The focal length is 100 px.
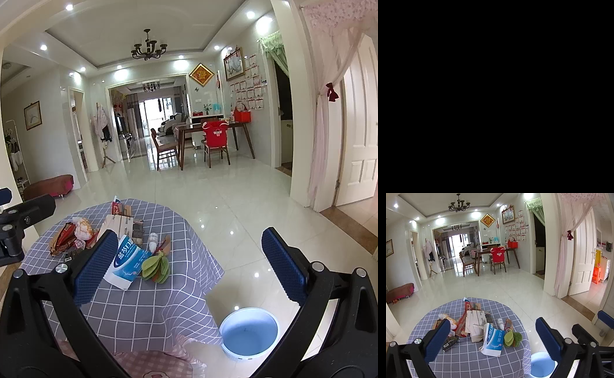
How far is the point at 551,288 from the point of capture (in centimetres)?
180.2

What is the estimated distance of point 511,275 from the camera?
2.92 m

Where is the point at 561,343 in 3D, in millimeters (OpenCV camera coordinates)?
(53, 48, 66)

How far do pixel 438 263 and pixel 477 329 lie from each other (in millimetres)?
4495

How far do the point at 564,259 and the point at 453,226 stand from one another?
5065mm

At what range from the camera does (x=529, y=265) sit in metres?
2.94

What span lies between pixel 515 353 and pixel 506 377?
0.09 m

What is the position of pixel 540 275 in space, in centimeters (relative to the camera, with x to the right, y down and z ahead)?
(113.8, -29.9, 279.3)

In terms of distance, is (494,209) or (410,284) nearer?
(410,284)

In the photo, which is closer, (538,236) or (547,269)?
(547,269)

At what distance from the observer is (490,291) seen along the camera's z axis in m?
2.19

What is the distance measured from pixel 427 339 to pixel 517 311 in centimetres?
156.6

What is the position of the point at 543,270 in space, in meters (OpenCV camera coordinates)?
(1.367, -0.460, 3.022)

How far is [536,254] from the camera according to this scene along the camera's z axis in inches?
110.47

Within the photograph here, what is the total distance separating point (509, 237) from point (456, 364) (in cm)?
390.7

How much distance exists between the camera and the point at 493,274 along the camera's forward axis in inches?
124.96

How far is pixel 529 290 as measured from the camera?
2108mm

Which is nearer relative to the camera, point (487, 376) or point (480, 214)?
point (487, 376)

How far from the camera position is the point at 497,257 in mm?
2920

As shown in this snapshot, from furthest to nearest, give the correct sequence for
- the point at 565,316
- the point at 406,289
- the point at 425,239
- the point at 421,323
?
the point at 425,239 → the point at 406,289 → the point at 565,316 → the point at 421,323

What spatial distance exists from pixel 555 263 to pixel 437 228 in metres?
4.64

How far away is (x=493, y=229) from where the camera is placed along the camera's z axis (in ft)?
13.87

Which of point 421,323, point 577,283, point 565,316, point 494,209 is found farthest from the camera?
point 494,209
